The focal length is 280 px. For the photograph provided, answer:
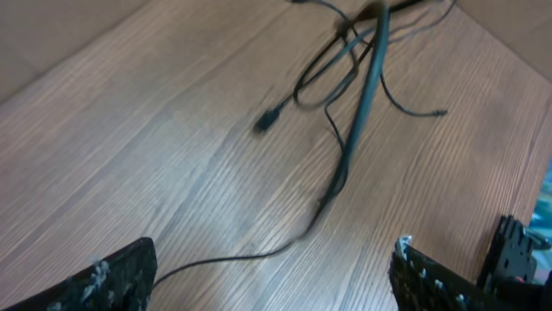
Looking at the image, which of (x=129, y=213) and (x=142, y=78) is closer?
(x=129, y=213)

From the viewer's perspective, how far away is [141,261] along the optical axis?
0.280ft

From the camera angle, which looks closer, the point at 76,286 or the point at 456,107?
the point at 76,286

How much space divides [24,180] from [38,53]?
176mm

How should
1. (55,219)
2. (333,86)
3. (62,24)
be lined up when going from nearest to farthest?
(55,219), (62,24), (333,86)

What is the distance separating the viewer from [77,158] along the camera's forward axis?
391 mm

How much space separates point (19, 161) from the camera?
1.223ft

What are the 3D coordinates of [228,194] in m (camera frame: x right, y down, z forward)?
(-0.074, 0.059, 0.425)

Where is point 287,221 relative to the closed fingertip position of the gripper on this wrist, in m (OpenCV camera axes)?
(0.017, 0.068, 0.338)

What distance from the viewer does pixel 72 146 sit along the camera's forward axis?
1.291 feet

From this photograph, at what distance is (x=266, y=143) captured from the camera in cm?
46.3

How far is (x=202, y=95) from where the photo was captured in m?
0.461

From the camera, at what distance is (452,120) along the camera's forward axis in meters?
0.572

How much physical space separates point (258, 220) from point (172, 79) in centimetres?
26.7

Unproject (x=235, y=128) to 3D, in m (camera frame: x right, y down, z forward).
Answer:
(-0.067, -0.045, 0.458)

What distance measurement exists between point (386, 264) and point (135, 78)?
0.502 metres

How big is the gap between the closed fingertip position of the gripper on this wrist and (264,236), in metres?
0.336

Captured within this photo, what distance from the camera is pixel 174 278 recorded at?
14.81 inches

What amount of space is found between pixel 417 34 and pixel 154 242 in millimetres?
664

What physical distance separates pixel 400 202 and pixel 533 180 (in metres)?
0.333

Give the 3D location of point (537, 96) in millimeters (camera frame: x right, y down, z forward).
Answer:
(620, -142, 659)

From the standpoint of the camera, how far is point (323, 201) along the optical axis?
0.455m

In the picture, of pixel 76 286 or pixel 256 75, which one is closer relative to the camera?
pixel 76 286

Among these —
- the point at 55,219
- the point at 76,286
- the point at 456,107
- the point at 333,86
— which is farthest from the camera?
the point at 456,107

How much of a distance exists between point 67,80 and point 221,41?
9.77 inches

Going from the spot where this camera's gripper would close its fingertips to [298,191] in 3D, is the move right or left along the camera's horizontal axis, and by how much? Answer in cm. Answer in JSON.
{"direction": "right", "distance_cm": 3.6}

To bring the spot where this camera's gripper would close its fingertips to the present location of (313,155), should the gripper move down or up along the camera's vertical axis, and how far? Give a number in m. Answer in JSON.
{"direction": "up", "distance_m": 0.034}
